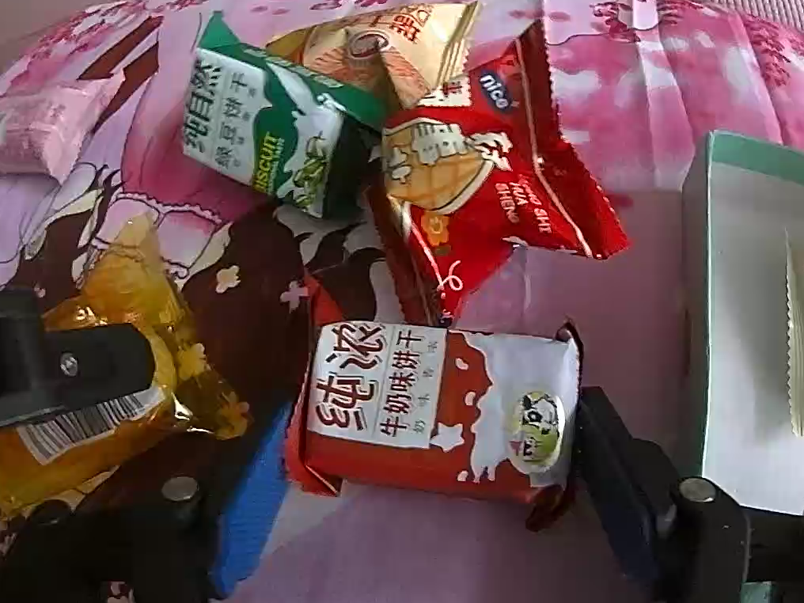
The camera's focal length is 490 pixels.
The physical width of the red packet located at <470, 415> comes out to 38 millimetres.
